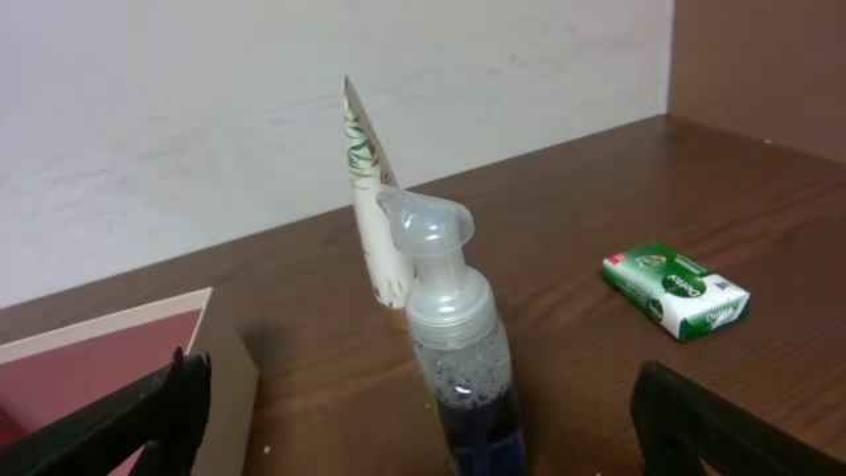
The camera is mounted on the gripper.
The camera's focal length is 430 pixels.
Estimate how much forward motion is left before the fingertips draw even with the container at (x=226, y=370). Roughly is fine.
About 159 millimeters along the axis.
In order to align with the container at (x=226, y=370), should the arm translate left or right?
For the container at (x=226, y=370), it's left.
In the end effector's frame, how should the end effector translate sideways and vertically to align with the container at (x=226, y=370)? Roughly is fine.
It's 135 millimeters to the left and 138 millimeters down in the gripper's frame.
